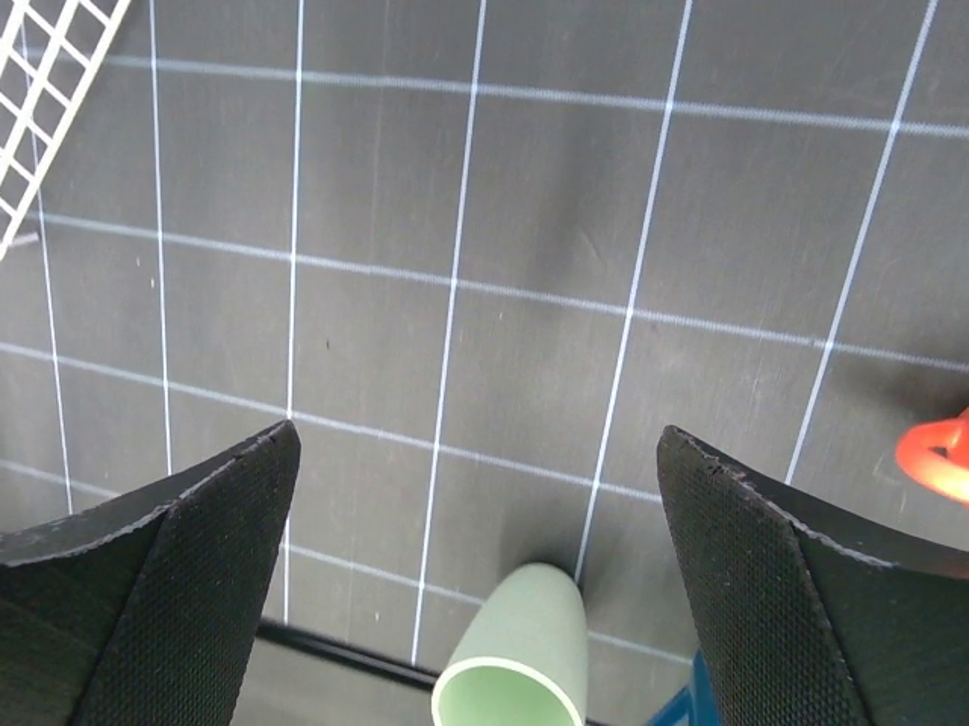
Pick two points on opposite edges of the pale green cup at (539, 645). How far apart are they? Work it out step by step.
True size ≈ 7.2 cm
Edge pixels: (459, 645), (586, 645)
Apparent size = 586 - 459 = 127 px
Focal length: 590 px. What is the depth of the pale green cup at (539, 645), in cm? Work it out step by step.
Distance = focal length · true size / apparent size = 590 · 7.2 / 127 = 33.4 cm
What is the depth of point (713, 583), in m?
0.112
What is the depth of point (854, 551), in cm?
7.3
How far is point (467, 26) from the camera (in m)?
0.317
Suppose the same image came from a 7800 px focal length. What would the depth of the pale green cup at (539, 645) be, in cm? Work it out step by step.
Distance = focal length · true size / apparent size = 7800 · 7.2 / 127 = 442.2 cm
